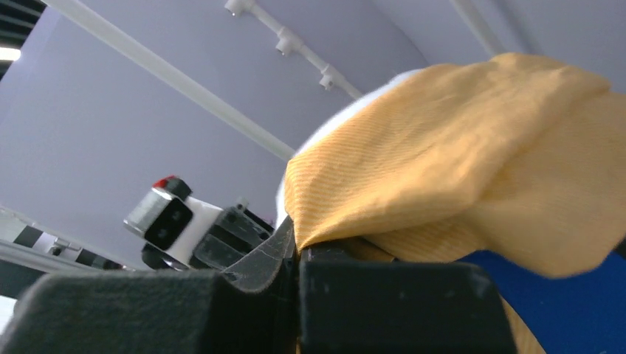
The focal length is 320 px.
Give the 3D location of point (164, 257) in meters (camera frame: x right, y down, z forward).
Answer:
(-0.137, 0.073, 0.284)

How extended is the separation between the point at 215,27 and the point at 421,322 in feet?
2.852

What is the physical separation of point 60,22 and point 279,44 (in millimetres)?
480

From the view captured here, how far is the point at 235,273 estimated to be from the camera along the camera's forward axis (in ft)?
0.251

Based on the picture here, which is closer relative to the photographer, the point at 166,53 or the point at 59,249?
the point at 166,53

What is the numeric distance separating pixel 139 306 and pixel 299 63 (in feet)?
2.896

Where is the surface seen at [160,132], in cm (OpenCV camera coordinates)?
(-41.1, -11.2, 82.8)

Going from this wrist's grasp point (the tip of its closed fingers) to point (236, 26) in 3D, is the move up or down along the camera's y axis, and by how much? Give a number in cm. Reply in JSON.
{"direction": "up", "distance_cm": 38.6}

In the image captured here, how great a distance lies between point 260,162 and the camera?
929 millimetres

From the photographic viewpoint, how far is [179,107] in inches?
32.14

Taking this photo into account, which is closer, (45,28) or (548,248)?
(548,248)

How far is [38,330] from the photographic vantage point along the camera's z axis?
0.029m

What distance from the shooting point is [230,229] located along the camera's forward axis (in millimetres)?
285

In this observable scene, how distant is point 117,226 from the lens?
2.922ft

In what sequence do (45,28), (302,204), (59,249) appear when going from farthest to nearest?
(59,249), (45,28), (302,204)

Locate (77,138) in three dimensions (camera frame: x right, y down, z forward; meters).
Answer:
(-0.598, -0.092, 0.784)

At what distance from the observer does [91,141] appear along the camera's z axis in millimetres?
794

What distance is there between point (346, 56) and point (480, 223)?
2.776ft

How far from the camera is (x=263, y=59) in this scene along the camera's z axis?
0.826m

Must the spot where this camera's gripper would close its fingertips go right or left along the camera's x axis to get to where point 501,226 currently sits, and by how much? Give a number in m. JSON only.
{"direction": "right", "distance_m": 0.067}

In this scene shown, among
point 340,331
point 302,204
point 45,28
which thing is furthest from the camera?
point 45,28

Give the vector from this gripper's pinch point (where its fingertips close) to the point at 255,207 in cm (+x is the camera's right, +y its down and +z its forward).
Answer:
(-18.7, 8.0, 83.3)

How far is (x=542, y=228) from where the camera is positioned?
0.105m

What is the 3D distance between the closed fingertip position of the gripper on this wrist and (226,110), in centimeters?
38.4

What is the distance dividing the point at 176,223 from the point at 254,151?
65.1 cm

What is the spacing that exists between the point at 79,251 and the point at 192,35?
0.711m

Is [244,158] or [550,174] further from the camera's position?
[244,158]
